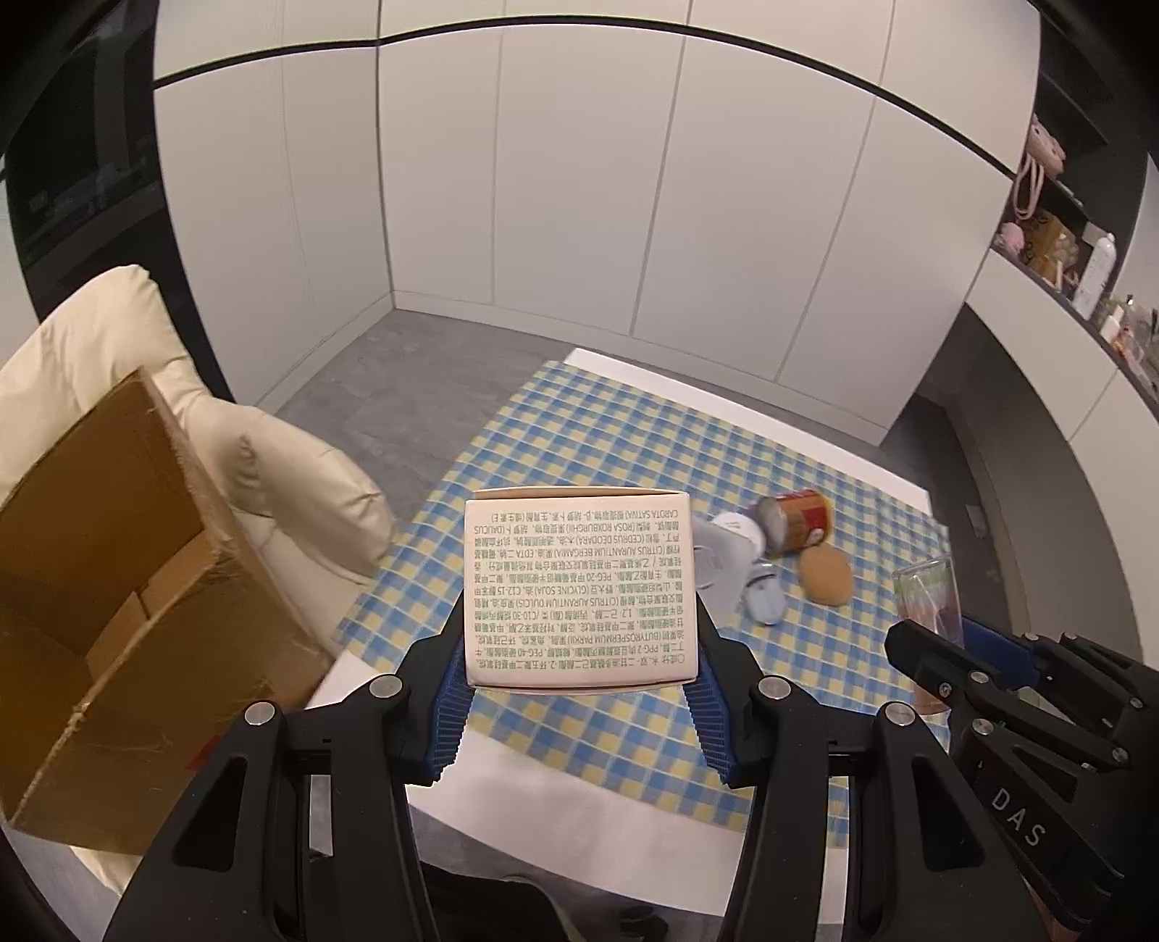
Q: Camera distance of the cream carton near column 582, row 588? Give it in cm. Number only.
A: 8.9
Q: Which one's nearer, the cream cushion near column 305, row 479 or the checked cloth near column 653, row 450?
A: cream cushion
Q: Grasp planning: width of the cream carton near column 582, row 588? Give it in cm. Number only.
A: 4.8
